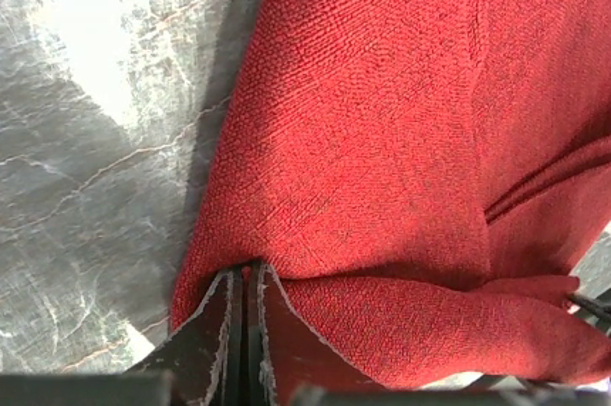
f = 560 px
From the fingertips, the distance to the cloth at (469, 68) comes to 84 millimeters.
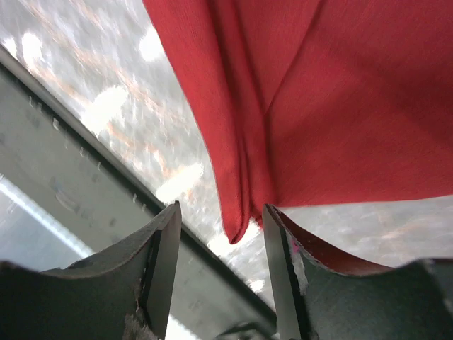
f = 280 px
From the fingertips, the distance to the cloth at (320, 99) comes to 85 millimeters.
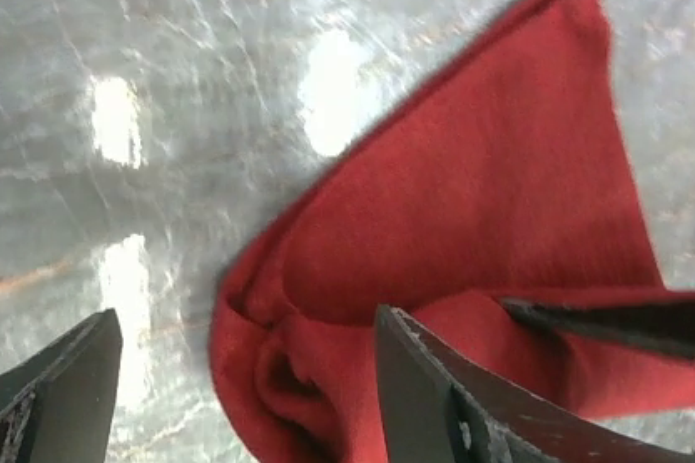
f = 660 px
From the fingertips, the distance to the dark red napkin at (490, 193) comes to 142 millimeters.
